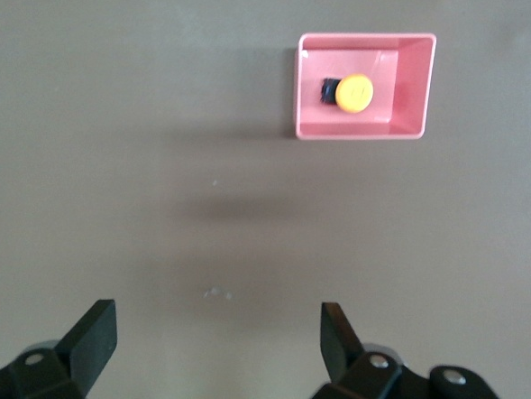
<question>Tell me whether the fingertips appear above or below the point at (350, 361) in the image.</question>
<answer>In the image, the fingertips are above the point at (350, 361).</answer>
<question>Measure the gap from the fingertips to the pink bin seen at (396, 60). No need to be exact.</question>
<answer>It's 39 cm.</answer>
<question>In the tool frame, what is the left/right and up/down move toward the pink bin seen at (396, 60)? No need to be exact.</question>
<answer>To line the gripper up with the pink bin seen at (396, 60) in its own frame, it should move 20 cm right and 18 cm up.</answer>
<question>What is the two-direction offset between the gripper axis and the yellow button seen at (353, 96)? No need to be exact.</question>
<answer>Move 13 cm right and 13 cm up to align with the yellow button seen at (353, 96).</answer>
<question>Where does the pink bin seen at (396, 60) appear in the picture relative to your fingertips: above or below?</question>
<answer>In the picture, the pink bin seen at (396, 60) is above the fingertips.</answer>
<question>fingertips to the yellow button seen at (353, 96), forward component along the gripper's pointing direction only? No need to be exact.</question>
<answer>Close to 21 cm.</answer>
